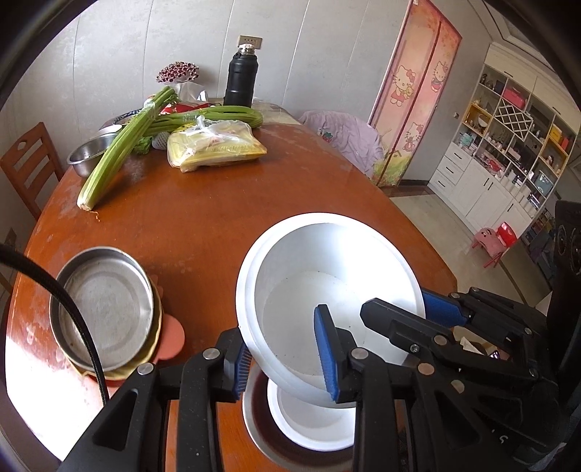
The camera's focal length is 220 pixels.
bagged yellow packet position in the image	214,145
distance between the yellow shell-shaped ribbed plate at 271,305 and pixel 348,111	Not in frame
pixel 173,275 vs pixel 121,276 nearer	Pixel 121,276
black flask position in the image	242,78
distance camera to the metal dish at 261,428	140 millimetres
